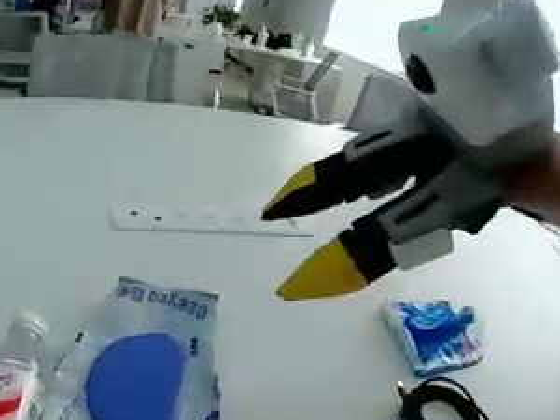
Q: Let me know the depth of the white power strip seen at (193, 221).
A: 51.8 centimeters.
Q: What's the depth to the small blue packet seen at (434, 333)?
A: 41.8 centimeters.
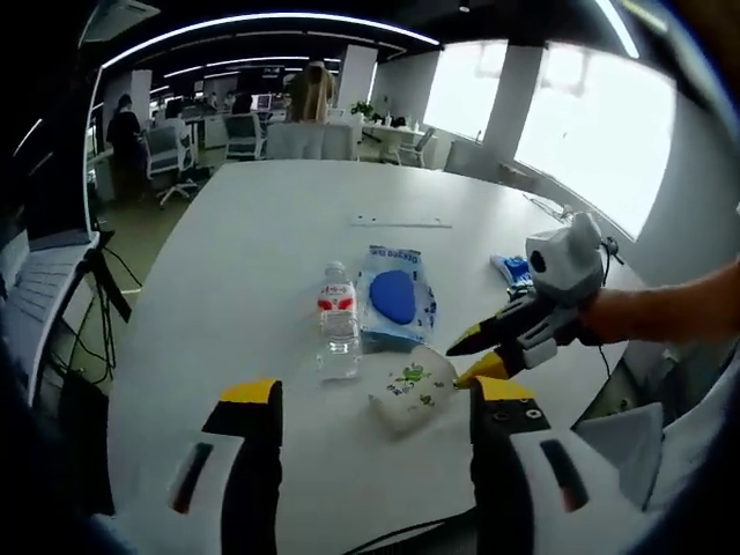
Q: Let me know the depth of the cup seen at (412, 387).
A: 21.8 centimeters.
Q: What's the depth to the wipes pack seen at (397, 303)?
A: 37.1 centimeters.
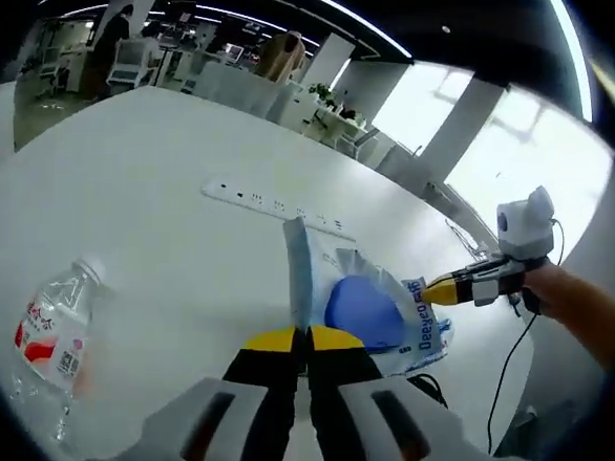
Q: Let me know the depth of the white table seen at (161, 179).
A: 27.7 centimeters.
Q: What's the depth to the spot at (275, 313)?
A: 22.5 centimeters.
